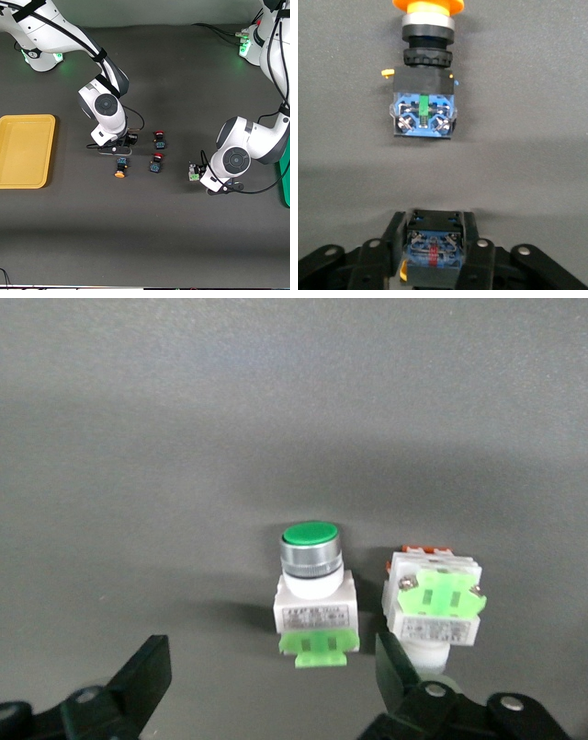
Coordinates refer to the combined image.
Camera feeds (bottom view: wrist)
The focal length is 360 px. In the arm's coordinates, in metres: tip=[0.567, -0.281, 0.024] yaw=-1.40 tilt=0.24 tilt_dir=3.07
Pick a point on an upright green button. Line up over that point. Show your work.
Upright green button: pixel (313, 574)
Where the gripper would land: (280, 622)
Offset right in the image ≈ 0.018 m
Offset up in the image ≈ 0.041 m
Image right, in the arm's axes = (cos(yaw), sin(yaw)) = (cos(-1.40), sin(-1.40)) = (0.170, -0.985)
Image up, in the arm's axes = (-sin(yaw), cos(yaw)) = (0.985, 0.170)
Move = offset right × image right + offset up × image up = 0.018 × (0.170, -0.985) + 0.041 × (0.985, 0.170) = (0.043, -0.011) m
Target = tip + move = (0.567, -0.281) + (0.043, -0.011) = (0.610, -0.292) m
Distance to move = √(0.043² + (-0.011)²) = 0.044 m
Lined up before the move (within 0.02 m)? 0.044 ≥ 0.02, so no
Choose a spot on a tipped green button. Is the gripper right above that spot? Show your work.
Tipped green button: pixel (434, 606)
Where the gripper would land: (280, 622)
Offset right in the image ≈ 0.071 m
Offset up in the image ≈ 0.025 m
Image right, in the arm's axes = (cos(yaw), sin(yaw)) = (cos(-1.40), sin(-1.40)) = (0.170, -0.985)
Image up, in the arm's axes = (-sin(yaw), cos(yaw)) = (0.985, 0.170)
Move = offset right × image right + offset up × image up = 0.071 × (0.170, -0.985) + 0.025 × (0.985, 0.170) = (0.037, -0.066) m
Target = tip + move = (0.567, -0.281) + (0.037, -0.066) = (0.604, -0.347) m
Distance to move = √(0.037² + (-0.066)²) = 0.076 m
Lined up (within 0.02 m)? 0.076 ≥ 0.02, so no
